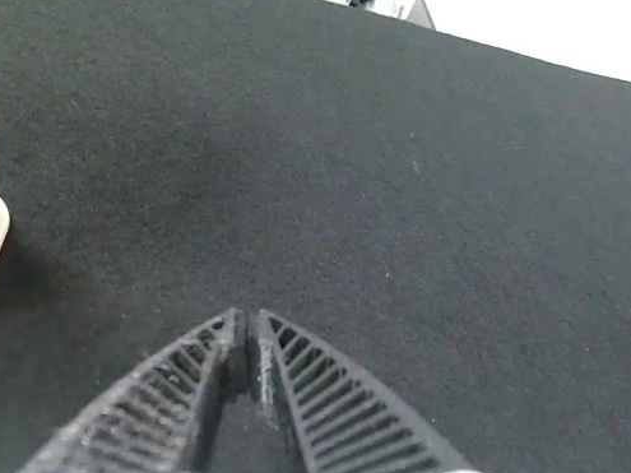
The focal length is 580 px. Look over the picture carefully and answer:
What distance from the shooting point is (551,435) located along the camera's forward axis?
0.794 feet

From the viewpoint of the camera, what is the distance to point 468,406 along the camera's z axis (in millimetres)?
239

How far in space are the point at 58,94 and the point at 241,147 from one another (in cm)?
9.5

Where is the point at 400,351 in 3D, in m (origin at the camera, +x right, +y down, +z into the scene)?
(0.036, 0.048, 0.246)

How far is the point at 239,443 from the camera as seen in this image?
7.97 inches

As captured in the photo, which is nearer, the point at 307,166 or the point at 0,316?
the point at 0,316

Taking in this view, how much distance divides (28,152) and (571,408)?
26.2cm

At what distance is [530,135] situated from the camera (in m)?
0.390

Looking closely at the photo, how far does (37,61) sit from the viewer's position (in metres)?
0.293

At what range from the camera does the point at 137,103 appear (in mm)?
295

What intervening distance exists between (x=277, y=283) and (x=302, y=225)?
38 mm

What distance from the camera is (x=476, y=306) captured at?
27.4 centimetres

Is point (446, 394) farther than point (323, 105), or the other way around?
point (323, 105)

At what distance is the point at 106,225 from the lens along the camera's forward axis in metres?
0.243

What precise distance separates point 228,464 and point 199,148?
155mm

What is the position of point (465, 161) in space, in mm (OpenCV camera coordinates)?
(89, -45, 347)

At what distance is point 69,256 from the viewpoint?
0.229m

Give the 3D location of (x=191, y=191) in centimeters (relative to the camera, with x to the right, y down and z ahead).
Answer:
(-5.8, -2.1, 26.8)

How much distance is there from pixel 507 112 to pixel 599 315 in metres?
0.163

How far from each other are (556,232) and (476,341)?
104 millimetres

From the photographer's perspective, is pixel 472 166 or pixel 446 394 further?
pixel 472 166
